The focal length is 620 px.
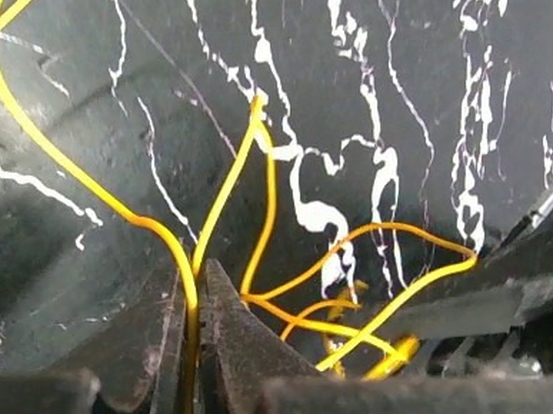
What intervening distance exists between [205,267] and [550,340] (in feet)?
0.42

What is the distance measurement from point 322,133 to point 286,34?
42 mm

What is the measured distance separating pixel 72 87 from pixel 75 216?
0.04 meters

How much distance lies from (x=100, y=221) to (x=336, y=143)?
10.7cm

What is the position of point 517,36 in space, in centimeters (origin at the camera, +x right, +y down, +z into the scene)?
(12.5, -9.0, 33.8)

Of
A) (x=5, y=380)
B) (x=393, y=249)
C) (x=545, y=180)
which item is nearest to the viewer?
(x=5, y=380)

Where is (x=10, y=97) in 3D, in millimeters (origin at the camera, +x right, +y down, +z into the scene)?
(-66, -27, 146)

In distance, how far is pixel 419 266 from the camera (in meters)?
0.31

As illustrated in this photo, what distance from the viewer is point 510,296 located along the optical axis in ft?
0.58

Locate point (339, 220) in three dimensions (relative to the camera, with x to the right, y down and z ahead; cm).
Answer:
(2.4, 0.5, 25.6)

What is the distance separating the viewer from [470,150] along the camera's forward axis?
1.066ft

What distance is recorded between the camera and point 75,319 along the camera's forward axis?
0.566 feet

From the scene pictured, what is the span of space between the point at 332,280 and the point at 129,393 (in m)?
0.20

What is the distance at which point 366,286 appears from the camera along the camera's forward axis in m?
0.28

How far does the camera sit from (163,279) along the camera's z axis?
4.84 inches

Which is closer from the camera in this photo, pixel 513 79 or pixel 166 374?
pixel 166 374

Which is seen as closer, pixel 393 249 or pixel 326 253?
pixel 326 253

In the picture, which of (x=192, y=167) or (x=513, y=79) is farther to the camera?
(x=513, y=79)

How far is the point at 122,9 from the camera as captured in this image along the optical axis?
164 mm

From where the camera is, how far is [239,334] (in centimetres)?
9.4

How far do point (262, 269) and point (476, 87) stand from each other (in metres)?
0.16

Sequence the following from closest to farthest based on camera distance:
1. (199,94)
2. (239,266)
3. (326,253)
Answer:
(199,94)
(239,266)
(326,253)

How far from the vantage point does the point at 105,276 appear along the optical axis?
17.7 centimetres
